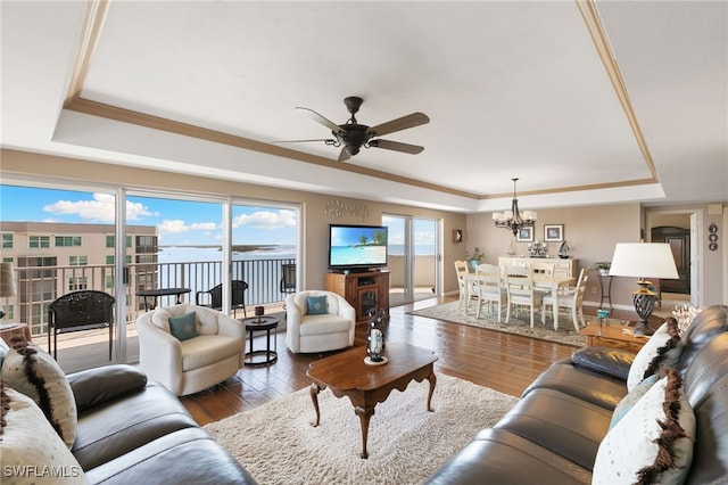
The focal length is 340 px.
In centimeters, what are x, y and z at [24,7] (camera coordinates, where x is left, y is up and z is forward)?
(130, 90, 130)

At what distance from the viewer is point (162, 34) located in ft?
6.30

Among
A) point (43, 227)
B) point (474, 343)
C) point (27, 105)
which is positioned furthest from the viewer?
point (474, 343)

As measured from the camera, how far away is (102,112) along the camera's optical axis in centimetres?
295

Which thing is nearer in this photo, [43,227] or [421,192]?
[43,227]

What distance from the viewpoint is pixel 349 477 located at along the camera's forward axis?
6.25ft

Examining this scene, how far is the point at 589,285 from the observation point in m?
7.29

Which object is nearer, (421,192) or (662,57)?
(662,57)

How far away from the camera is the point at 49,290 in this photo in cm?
364

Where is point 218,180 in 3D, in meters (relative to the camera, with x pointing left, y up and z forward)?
(1.87, 0.80, 4.37)

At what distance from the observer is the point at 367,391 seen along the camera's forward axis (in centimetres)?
207

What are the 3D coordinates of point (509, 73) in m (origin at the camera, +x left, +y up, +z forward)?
(-1.01, 1.18, 2.36)

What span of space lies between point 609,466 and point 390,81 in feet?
7.94

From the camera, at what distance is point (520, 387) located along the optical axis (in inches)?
121

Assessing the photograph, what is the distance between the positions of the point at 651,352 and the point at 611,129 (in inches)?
102

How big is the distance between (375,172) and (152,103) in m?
3.36

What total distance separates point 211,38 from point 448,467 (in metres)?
2.46

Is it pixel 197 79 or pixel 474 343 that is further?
pixel 474 343

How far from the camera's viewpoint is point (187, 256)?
4570mm

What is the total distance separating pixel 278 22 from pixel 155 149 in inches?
84.6

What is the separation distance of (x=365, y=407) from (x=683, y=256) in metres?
10.5

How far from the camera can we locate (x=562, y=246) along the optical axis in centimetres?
746

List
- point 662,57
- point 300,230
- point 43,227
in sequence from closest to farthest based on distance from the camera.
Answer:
point 662,57 → point 43,227 → point 300,230
